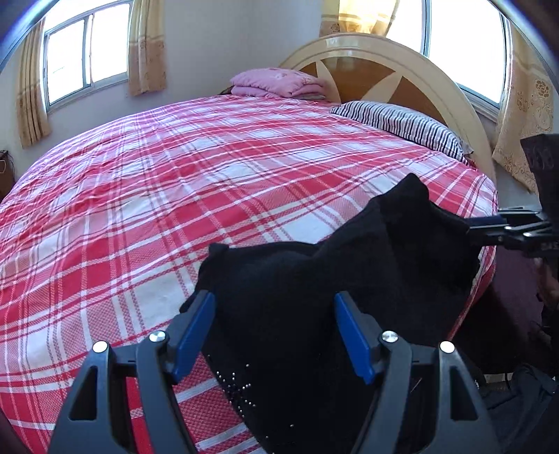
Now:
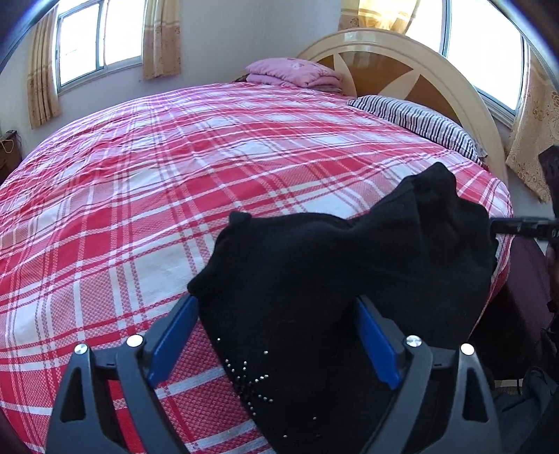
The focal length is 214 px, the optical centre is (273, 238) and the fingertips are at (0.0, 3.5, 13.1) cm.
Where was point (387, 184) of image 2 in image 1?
[365, 198]
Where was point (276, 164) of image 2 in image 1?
[258, 187]
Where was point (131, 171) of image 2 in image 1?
[123, 200]
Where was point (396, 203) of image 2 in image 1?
[360, 226]
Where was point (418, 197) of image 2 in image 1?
[386, 217]
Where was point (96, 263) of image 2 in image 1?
[100, 292]
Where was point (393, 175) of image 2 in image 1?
[372, 188]
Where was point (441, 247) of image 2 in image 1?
[414, 262]
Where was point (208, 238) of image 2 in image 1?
[197, 265]
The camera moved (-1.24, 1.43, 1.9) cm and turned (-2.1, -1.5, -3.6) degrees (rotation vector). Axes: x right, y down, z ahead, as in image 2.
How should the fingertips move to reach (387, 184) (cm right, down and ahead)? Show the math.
Same point in image 1: (365, 198)
Lens distortion: too large to triangulate
Depth by eye ≈ 25.1 cm
Right of the camera ≈ 15.3 cm
Down from the camera ≈ -7.2 cm
From the fingertips = (right, down, depth) - fingertips = (15.3, -7.2, 25.1) - (0.0, 3.5, 13.1) = (15.3, -10.7, 12.0) cm
Between the fingers? no
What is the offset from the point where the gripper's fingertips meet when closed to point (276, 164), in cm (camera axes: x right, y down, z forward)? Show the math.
Same point in image 1: (258, 187)
Lens distortion: too large to triangulate
Depth by eye ≈ 27.0 cm
Right of the camera ≈ 0.4 cm
Down from the camera ≈ -9.7 cm
From the fingertips = (right, down, depth) - fingertips = (0.4, -9.7, 27.0) - (0.0, 3.5, 13.1) = (0.4, -13.2, 13.9) cm
Between the fingers? no
